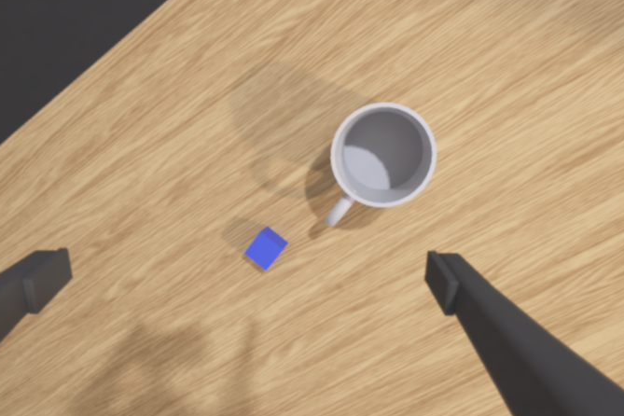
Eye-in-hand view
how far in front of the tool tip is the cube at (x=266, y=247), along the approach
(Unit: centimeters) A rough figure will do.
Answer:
About 29 cm along the axis.
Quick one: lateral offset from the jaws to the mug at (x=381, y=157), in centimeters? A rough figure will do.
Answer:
Around 9 cm right.
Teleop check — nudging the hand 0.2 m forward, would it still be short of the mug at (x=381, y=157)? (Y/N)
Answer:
Y
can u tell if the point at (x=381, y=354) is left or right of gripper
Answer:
From what I can see, right.
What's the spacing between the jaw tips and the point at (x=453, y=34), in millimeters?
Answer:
It measures 357 mm.
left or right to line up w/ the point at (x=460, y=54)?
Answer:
Right for the point at (x=460, y=54).
